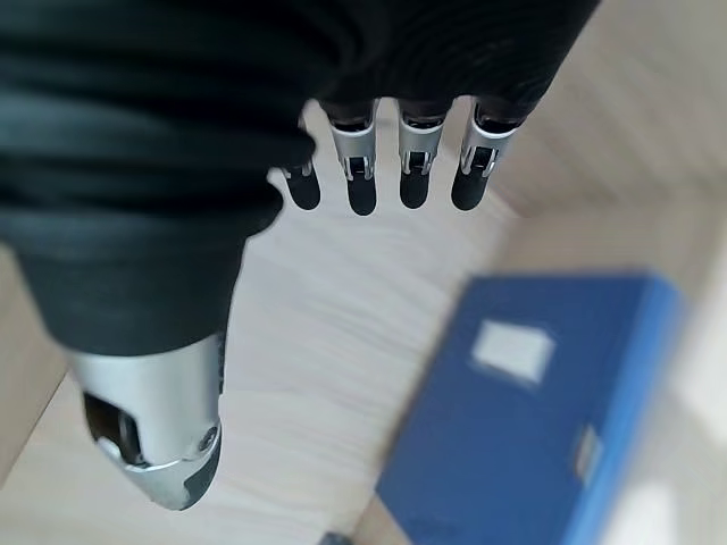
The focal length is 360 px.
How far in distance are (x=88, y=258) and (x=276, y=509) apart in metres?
0.42

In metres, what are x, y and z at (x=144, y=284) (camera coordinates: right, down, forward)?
(-0.030, -0.001, 0.054)

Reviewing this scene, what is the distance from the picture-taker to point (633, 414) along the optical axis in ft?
0.87

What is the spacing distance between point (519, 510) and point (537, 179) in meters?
0.33

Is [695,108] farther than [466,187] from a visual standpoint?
Yes

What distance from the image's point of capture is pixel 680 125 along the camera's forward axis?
0.876 feet

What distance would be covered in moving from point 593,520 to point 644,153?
0.30 m

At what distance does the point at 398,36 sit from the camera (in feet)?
0.21

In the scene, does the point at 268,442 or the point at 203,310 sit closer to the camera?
the point at 203,310

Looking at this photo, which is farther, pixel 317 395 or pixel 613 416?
pixel 317 395

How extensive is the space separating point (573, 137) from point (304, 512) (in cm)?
46.9

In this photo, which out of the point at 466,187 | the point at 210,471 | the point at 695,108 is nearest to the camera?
the point at 210,471

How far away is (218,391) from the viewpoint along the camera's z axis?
83mm

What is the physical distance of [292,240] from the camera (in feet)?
1.19

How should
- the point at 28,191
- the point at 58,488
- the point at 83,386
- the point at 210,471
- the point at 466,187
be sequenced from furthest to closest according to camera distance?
the point at 58,488, the point at 466,187, the point at 210,471, the point at 83,386, the point at 28,191

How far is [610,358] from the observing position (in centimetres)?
27.7

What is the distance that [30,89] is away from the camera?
0.04m

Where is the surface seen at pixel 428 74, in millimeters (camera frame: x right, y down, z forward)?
(18, -47, 79)

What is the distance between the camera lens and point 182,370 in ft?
0.22

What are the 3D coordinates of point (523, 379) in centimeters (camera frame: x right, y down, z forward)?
(16.3, 8.4, 33.3)

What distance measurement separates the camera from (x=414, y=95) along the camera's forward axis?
88mm

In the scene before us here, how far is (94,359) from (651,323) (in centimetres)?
34.4
